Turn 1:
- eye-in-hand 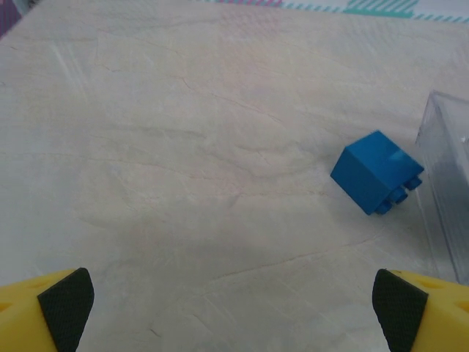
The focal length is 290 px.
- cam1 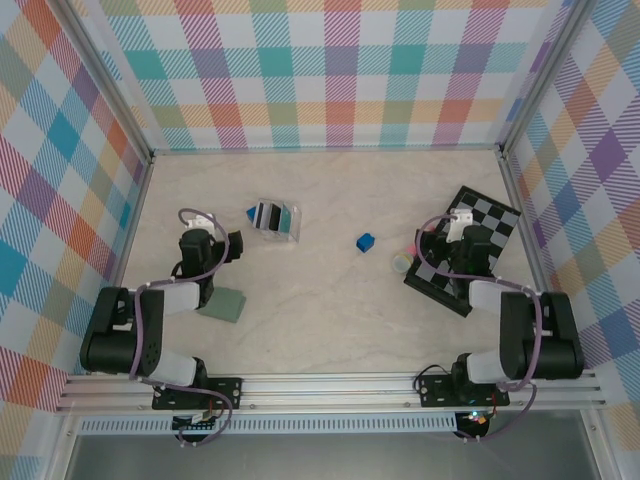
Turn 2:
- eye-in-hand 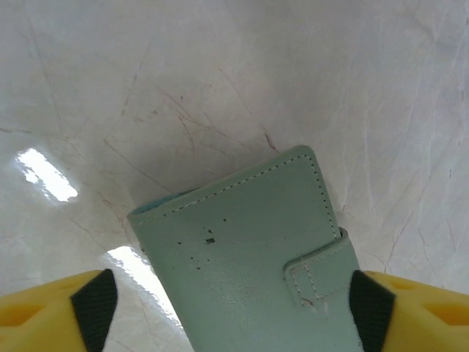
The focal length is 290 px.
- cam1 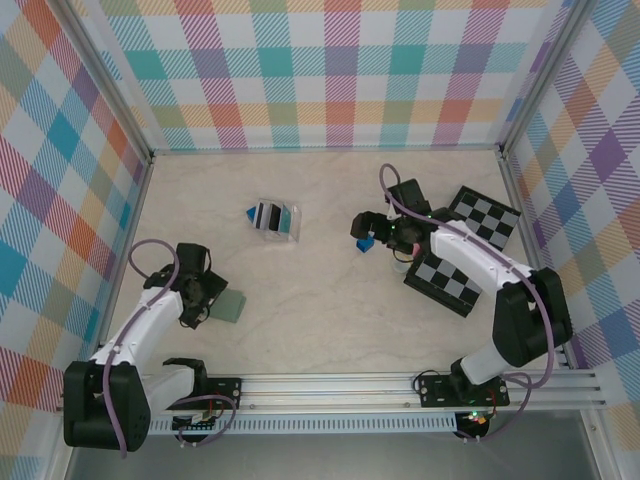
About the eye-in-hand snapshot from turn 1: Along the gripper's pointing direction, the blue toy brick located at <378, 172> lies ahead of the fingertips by 8.6 centimeters.
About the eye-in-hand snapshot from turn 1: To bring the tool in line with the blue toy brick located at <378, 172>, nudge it right.
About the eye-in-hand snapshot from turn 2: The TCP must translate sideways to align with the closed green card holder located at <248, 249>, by 0.6 centimeters to the right.
